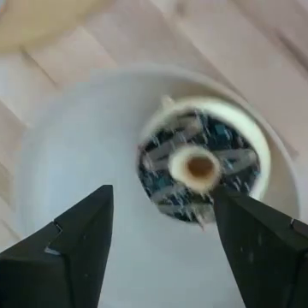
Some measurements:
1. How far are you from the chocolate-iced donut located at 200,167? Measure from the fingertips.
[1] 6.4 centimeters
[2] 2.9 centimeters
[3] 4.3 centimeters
[1] 6.4 centimeters
